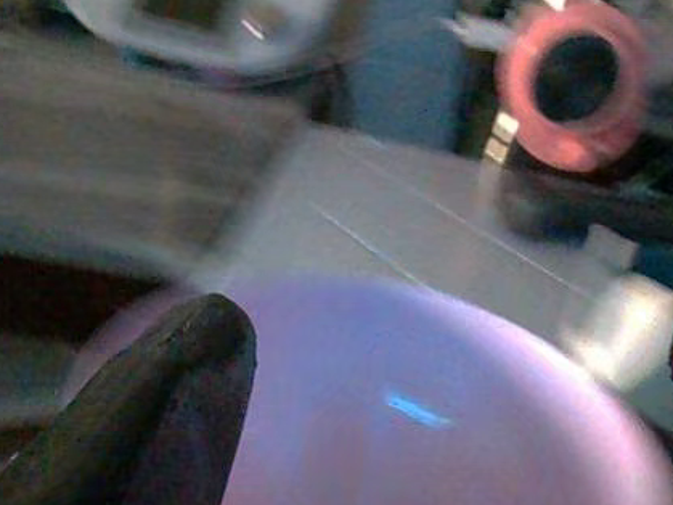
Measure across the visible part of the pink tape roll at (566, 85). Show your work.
Physical size ≈ 13.0 cm
Edge pixels: (498, 85), (643, 85)
Apparent size = 643 − 498 = 145 px
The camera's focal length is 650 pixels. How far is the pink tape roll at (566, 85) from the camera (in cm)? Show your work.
Depth = focal length × physical size / apparent size = 650 × 13.0 / 145 = 58.3 cm
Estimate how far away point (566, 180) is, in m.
0.636
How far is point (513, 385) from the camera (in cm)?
21.4
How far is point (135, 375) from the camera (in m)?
0.071
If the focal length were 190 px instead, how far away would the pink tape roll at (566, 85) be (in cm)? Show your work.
Depth = focal length × physical size / apparent size = 190 × 13.0 / 145 = 17.0 cm
